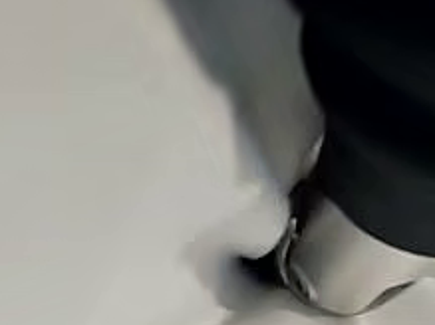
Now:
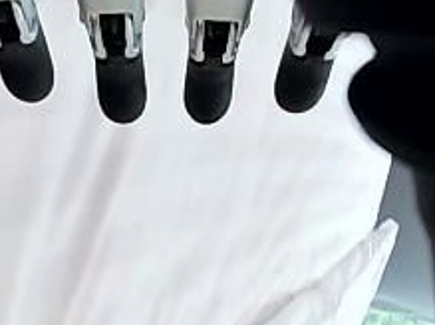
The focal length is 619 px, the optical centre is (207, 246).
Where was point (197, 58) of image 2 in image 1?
moved
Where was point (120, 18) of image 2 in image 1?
moved
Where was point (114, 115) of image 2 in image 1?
moved
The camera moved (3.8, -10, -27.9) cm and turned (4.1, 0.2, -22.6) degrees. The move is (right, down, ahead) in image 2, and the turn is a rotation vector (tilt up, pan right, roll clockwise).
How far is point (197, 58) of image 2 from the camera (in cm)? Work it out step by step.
Same point in image 1: it moved, so can't triangulate
Estimated depth ≈ 16.5 cm
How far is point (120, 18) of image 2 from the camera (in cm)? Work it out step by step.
Same point in image 1: it moved, so can't triangulate
Estimated depth ≈ 15.7 cm
